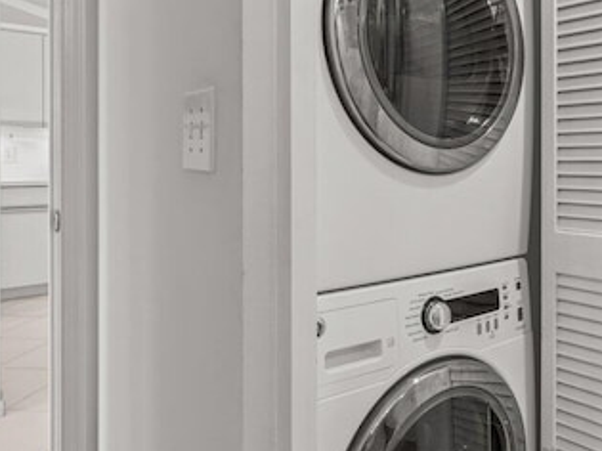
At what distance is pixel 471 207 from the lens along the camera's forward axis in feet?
4.07

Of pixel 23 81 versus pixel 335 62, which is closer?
pixel 335 62

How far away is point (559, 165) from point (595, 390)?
1.49 feet

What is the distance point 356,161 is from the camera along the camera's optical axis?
105 centimetres

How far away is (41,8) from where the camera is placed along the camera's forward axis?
5.47m

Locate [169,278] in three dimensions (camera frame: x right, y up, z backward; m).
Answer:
(-0.23, -0.09, -1.22)

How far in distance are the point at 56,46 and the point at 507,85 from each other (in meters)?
1.22

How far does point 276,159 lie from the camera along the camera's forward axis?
2.89 feet

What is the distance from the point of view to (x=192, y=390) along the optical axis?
1.12 m

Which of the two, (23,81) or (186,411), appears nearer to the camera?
(186,411)

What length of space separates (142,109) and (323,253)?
0.56 m

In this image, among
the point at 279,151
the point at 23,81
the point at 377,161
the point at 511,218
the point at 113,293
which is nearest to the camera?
the point at 279,151

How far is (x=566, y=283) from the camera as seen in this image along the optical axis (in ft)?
4.17

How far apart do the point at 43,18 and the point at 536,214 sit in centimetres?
501

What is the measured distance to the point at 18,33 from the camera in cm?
517

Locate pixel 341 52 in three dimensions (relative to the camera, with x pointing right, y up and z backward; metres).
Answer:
(0.06, 0.27, -1.00)

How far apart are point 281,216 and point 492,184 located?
0.57 metres

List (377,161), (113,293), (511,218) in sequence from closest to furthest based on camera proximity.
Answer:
(377,161) < (511,218) < (113,293)

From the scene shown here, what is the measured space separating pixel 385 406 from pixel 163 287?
47 cm

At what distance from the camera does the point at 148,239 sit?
4.40 feet

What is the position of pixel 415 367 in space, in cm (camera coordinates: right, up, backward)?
(21, -26, -116)

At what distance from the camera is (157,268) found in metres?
1.28

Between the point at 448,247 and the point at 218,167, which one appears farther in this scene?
the point at 448,247
